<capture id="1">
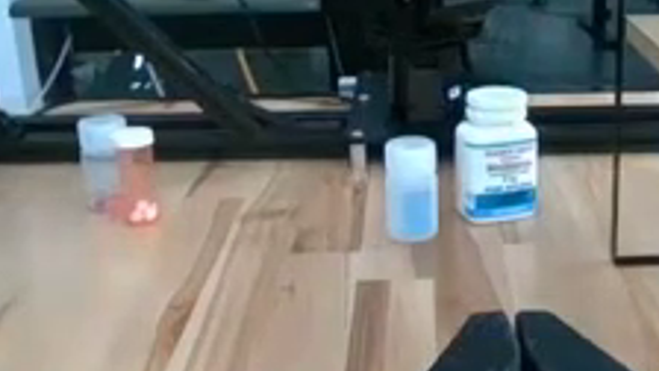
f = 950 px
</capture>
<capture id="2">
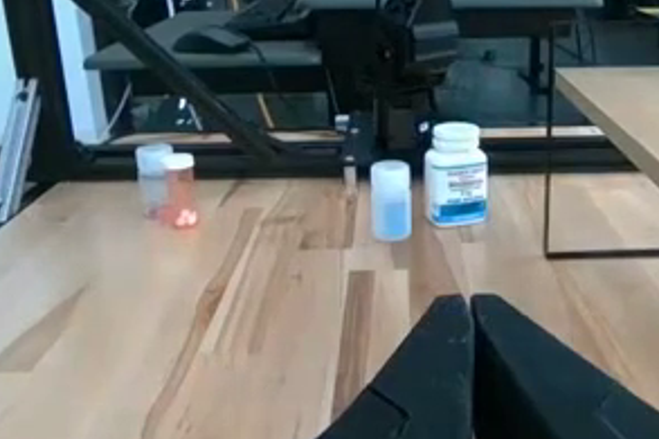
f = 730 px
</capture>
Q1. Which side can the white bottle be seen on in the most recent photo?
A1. right

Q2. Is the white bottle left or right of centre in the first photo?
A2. right

